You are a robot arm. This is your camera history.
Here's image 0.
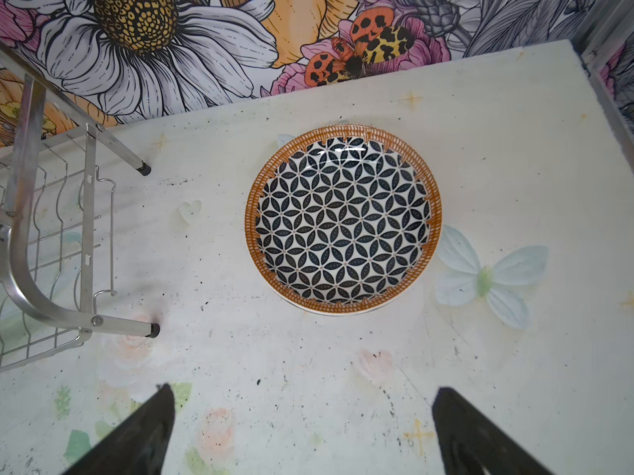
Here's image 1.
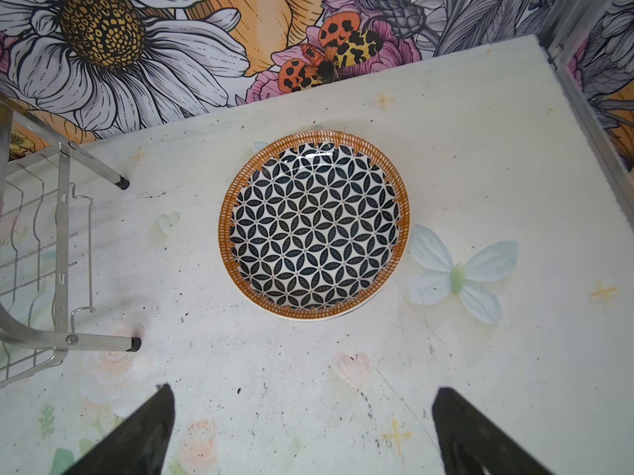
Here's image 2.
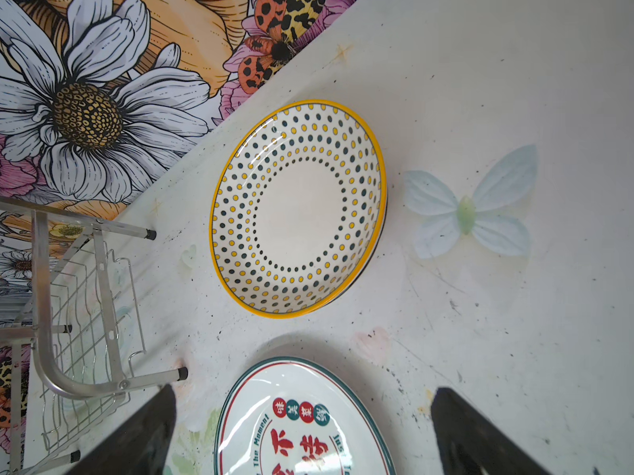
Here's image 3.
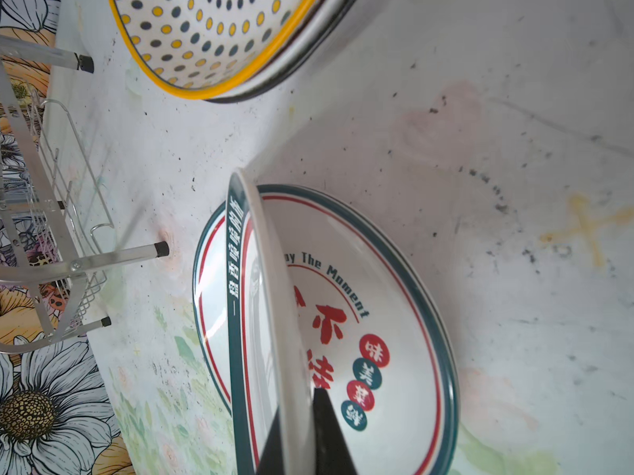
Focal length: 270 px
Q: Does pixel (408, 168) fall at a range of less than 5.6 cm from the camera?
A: No.
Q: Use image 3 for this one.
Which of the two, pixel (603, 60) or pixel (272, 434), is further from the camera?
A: Pixel (603, 60).
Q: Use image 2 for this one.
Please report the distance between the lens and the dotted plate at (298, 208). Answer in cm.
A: ~28.9 cm.
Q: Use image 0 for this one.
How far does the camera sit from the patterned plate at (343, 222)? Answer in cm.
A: ~30.7 cm.
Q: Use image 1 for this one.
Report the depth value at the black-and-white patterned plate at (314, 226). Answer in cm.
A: ~30.9 cm.
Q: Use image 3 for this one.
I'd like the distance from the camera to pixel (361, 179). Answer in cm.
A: ~15.0 cm.
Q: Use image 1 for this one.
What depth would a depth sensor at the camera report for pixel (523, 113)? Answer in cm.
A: ~33.9 cm.
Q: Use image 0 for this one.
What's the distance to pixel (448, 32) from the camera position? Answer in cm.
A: ~37.9 cm.
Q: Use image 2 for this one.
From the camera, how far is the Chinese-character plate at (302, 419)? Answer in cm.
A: ~26.4 cm.
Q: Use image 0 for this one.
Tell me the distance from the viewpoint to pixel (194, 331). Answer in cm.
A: ~30.2 cm.
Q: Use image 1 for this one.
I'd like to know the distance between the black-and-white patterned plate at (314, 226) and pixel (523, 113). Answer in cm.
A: ~28.1 cm.
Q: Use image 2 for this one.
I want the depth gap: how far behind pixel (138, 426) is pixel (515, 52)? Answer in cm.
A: ~18.5 cm.
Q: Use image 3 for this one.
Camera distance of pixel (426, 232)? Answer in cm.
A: ~13.6 cm.
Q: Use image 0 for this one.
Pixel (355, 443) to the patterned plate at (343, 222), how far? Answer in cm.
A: ~20.7 cm.
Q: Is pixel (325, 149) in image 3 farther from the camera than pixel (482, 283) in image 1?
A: No.
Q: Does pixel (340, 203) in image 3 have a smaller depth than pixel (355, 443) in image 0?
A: Yes.
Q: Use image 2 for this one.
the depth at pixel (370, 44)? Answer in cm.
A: ~32.6 cm.
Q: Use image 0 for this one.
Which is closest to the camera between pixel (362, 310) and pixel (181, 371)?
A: Pixel (362, 310).
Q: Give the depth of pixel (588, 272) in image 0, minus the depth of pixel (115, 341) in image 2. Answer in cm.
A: -4.3 cm.
